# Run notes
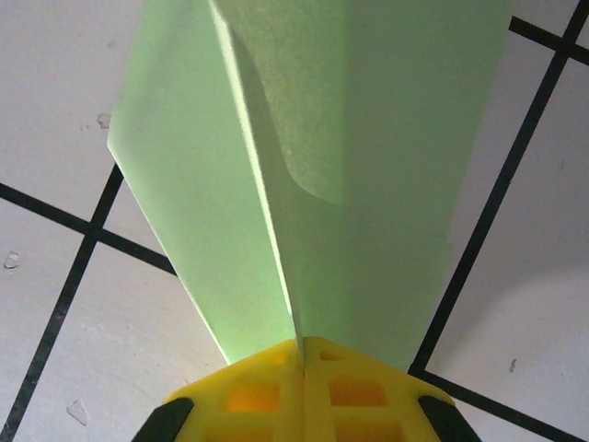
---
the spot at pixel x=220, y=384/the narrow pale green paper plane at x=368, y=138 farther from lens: the narrow pale green paper plane at x=368, y=138
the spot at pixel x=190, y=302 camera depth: 4 in
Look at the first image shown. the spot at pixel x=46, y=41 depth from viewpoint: 4 in
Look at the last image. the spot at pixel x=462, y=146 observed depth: 4 in
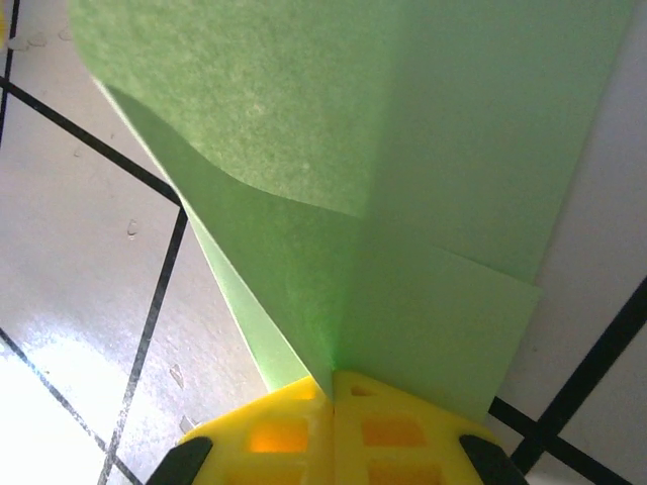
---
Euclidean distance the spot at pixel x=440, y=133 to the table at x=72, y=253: 5 in
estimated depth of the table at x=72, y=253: 6 in
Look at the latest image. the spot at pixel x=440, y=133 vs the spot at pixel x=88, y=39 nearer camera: the spot at pixel x=440, y=133
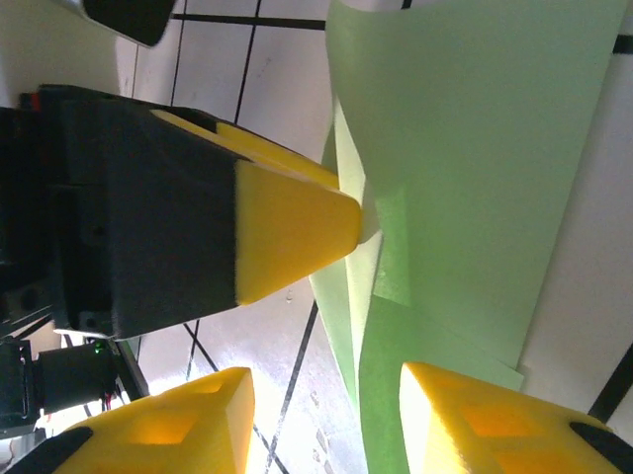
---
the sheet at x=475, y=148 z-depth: 5 in
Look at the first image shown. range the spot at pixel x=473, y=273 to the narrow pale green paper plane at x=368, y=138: 2 in
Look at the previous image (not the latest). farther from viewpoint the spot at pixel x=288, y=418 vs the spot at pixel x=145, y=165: the spot at pixel x=145, y=165
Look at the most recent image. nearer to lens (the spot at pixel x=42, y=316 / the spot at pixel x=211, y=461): the spot at pixel x=211, y=461
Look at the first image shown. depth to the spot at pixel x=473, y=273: 4 in
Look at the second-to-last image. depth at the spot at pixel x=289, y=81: 3 in
